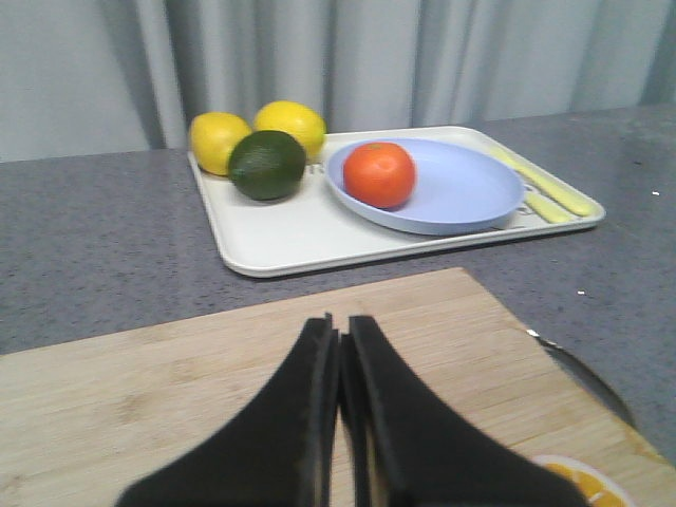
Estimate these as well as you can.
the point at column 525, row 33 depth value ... 780 mm
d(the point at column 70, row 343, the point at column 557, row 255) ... 388 mm
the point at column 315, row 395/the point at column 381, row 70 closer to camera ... the point at column 315, row 395
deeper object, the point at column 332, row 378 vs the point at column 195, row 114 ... the point at column 195, row 114
